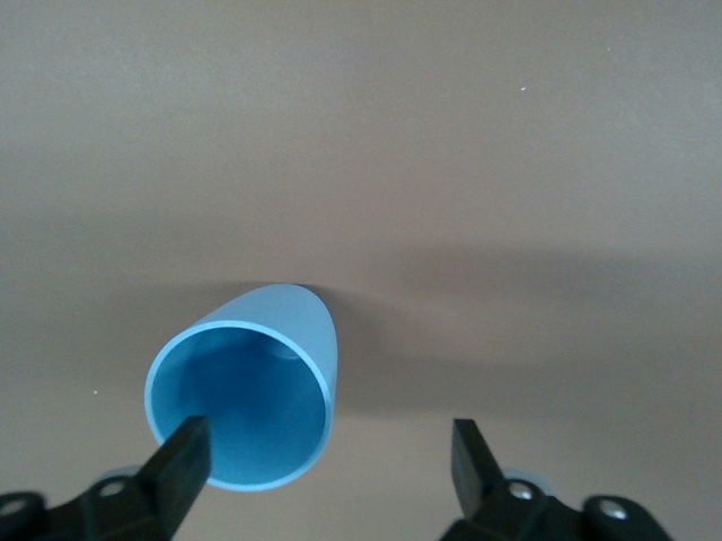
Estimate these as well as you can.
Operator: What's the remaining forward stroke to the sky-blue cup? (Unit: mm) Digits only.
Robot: 104
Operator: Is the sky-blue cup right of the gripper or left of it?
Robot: left
